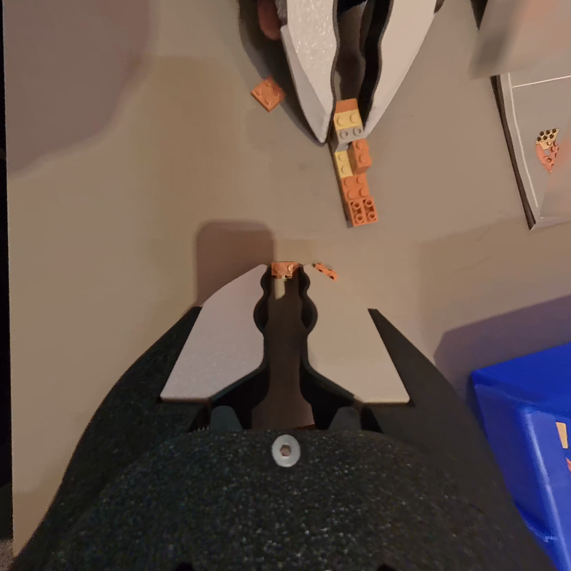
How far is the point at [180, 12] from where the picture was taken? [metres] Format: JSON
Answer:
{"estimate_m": 0.152}
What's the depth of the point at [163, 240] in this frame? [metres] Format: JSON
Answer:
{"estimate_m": 0.148}
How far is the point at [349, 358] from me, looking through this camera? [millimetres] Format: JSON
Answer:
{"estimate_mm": 75}
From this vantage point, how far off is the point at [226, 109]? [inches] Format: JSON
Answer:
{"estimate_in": 6.0}
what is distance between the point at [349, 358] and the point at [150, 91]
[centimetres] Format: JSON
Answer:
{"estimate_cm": 19.3}
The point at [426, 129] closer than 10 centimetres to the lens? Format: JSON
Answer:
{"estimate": false}
